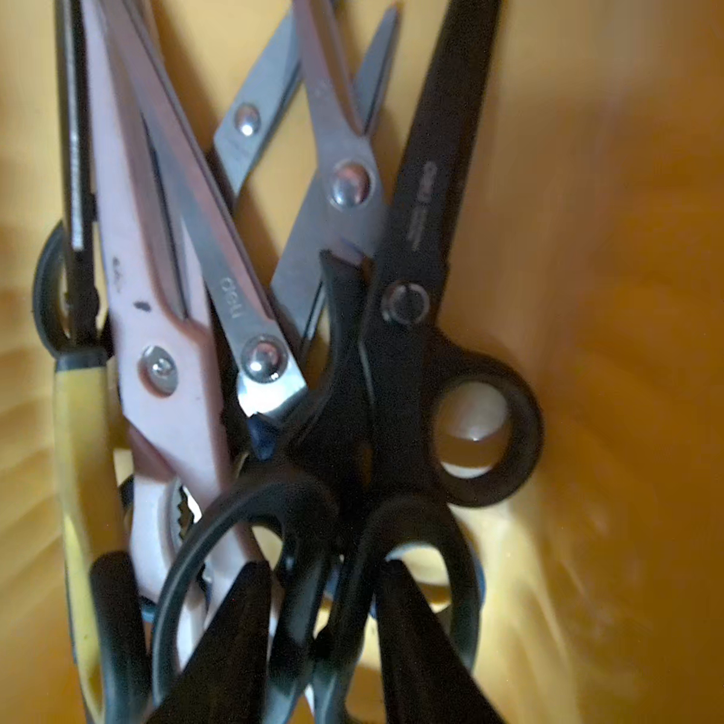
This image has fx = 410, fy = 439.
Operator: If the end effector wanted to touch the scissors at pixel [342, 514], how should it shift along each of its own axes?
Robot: Right: 0.5cm, up: 1.8cm, forward: 0.5cm
